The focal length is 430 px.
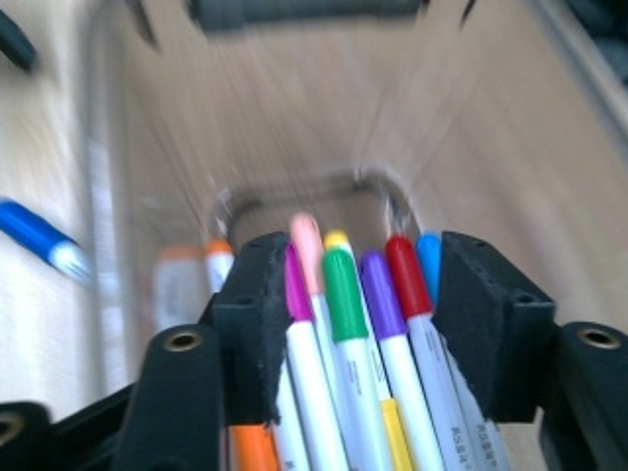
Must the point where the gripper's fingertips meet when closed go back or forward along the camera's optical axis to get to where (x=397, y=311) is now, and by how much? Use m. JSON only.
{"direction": "forward", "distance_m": 0.103}

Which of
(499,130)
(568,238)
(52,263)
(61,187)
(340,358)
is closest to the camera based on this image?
(340,358)

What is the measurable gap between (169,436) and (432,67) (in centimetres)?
31.6

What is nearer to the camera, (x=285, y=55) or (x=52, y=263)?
(x=52, y=263)

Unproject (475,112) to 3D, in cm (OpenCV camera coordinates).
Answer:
(11.5, -8.7, 29.8)

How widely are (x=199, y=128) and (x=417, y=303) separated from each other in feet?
0.554

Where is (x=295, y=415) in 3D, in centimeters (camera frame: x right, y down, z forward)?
(-0.8, 8.1, 19.2)

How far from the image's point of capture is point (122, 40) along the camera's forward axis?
0.951 ft

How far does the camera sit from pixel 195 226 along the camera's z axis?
243mm

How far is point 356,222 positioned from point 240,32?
0.125m

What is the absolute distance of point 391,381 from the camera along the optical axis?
0.669ft

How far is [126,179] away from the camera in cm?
25.0

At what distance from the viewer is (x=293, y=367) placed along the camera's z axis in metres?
0.196

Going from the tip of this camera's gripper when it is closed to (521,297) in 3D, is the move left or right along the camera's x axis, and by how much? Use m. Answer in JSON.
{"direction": "right", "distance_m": 0.023}

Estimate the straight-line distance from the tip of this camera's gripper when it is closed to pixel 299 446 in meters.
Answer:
0.115

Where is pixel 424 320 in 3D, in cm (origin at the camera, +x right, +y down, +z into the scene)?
(5.6, 4.3, 21.4)

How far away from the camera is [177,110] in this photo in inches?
10.73

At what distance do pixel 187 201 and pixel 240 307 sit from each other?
0.189 meters

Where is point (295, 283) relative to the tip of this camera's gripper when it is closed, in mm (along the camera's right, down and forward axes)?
(-21, 17, 97)

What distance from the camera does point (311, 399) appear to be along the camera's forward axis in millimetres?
191

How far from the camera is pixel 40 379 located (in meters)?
0.205

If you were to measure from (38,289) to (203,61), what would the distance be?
174 millimetres

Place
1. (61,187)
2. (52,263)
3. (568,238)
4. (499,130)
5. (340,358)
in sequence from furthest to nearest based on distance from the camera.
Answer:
1. (499,130)
2. (568,238)
3. (61,187)
4. (52,263)
5. (340,358)

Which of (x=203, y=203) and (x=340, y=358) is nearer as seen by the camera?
(x=340, y=358)

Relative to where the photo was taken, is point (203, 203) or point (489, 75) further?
point (489, 75)

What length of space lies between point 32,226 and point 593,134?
1.186 feet

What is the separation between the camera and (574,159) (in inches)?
11.43
